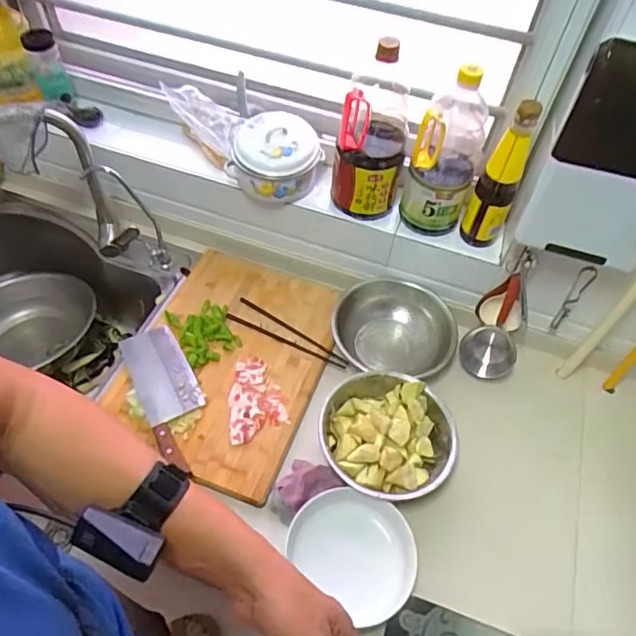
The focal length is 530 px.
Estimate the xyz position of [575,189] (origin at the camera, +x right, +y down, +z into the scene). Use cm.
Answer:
(34.6, -17.3, 70.8)

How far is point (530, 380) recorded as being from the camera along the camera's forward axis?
104.4 centimetres

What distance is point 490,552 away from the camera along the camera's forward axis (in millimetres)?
1048

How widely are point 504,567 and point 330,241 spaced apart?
72.5 centimetres

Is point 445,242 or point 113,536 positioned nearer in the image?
point 113,536

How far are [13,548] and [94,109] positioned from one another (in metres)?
1.03

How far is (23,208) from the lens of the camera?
1.23 meters

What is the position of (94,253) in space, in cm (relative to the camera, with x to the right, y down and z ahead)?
(-51.3, -14.7, 120.6)

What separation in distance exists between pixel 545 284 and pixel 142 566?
746 millimetres

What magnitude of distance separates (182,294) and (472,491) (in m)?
0.72

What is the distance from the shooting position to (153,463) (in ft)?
1.50

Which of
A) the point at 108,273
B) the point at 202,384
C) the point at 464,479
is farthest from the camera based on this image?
the point at 108,273

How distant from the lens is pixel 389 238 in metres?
0.97

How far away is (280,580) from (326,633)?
6.0 centimetres

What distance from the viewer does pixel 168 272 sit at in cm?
111.6

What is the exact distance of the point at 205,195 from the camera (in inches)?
42.33

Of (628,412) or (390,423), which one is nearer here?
(390,423)

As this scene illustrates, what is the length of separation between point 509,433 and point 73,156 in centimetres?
108.9

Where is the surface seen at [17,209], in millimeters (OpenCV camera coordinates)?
(-703, -254, 1233)

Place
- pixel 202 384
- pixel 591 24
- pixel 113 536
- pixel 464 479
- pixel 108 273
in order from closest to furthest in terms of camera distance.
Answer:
pixel 113 536, pixel 591 24, pixel 202 384, pixel 464 479, pixel 108 273

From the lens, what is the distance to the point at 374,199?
917 mm

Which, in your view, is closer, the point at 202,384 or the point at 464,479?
the point at 202,384

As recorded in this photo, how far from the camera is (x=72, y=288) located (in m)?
1.28
